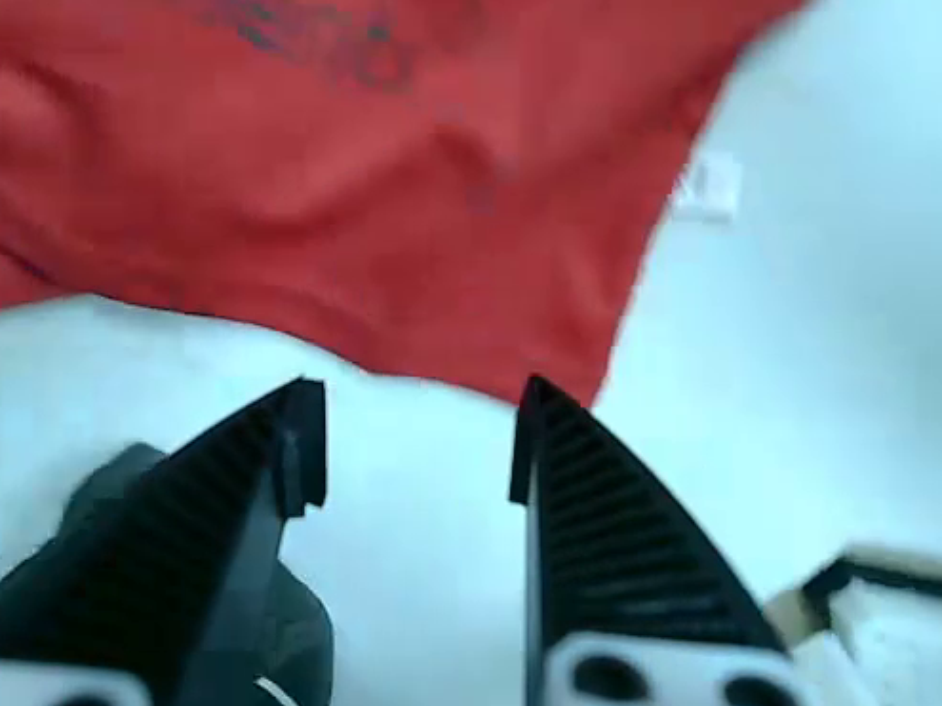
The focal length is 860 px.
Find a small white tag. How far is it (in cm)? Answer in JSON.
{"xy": [705, 183], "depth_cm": 21.6}
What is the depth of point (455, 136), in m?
0.215
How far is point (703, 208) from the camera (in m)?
0.218
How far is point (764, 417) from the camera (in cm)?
23.5
